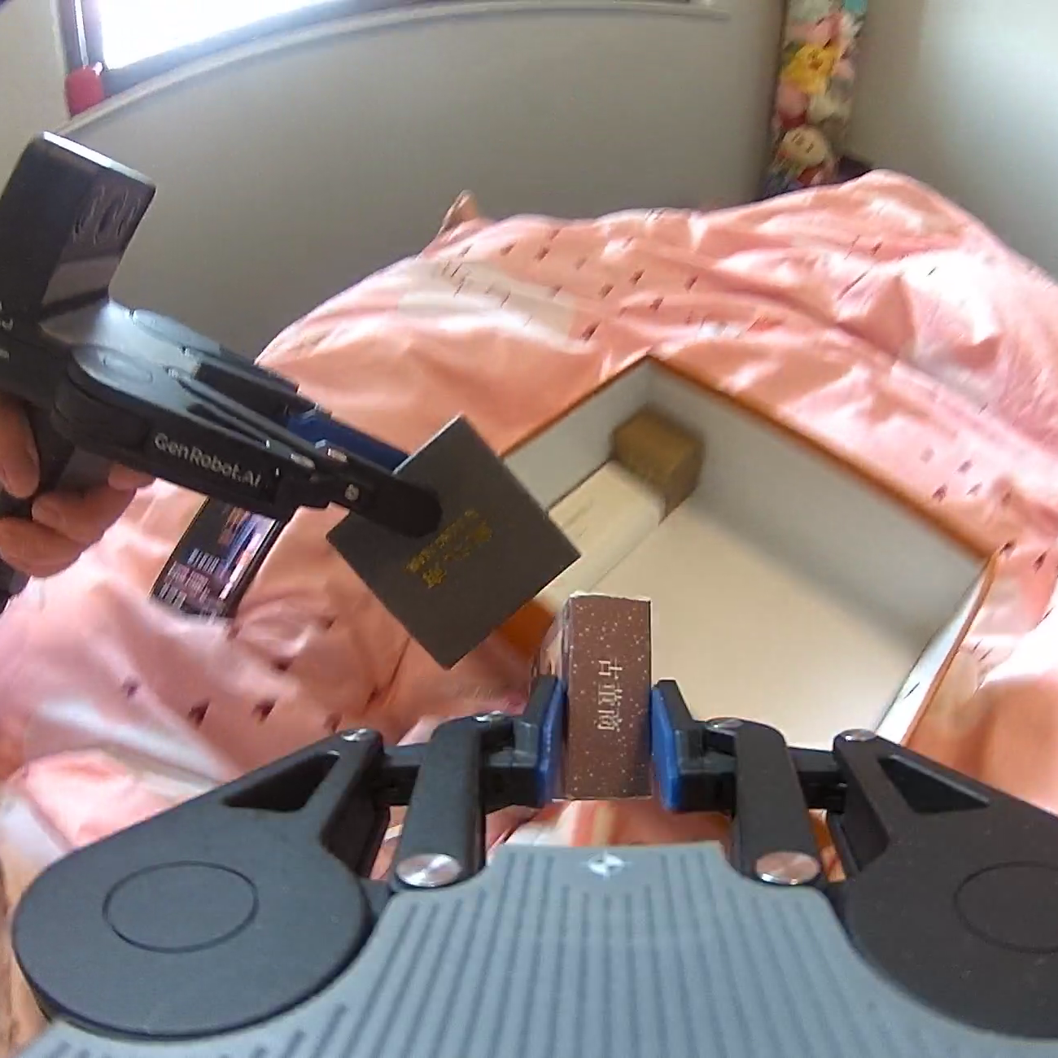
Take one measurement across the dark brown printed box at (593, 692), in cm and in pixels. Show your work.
True span ≈ 4.6 cm
Edges: (593, 594), (593, 798)
Apparent span = 798 - 594 = 204 px
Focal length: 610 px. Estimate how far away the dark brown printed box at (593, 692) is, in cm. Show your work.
Distance = focal length · true span / apparent span = 610 · 4.6 / 204 = 13.8 cm
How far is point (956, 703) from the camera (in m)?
0.390
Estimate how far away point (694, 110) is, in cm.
153.1
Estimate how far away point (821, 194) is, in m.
0.897
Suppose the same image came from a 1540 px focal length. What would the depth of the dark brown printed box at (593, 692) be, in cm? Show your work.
Distance = focal length · true span / apparent span = 1540 · 4.6 / 204 = 34.7 cm
